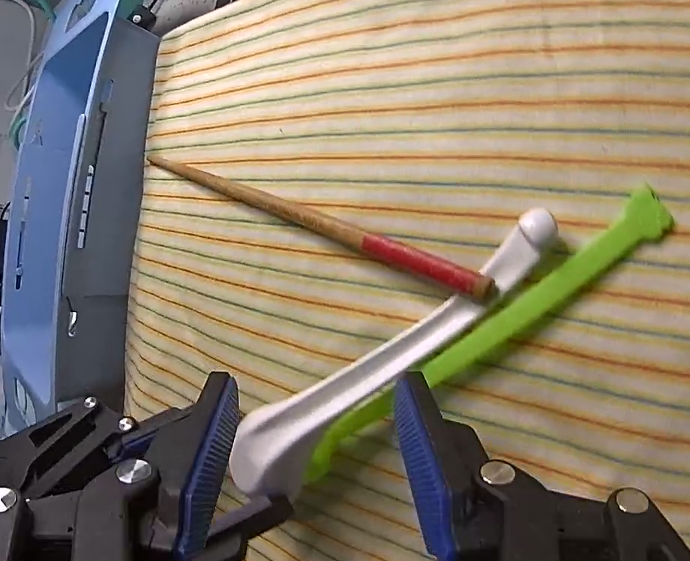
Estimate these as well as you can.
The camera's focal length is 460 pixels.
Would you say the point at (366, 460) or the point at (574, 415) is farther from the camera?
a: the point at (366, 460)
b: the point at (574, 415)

a

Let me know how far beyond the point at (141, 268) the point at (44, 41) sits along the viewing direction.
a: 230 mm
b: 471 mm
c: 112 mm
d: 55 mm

a

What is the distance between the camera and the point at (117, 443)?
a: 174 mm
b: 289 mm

a

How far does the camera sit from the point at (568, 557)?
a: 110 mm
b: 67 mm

b

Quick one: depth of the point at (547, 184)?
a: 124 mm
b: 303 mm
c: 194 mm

a

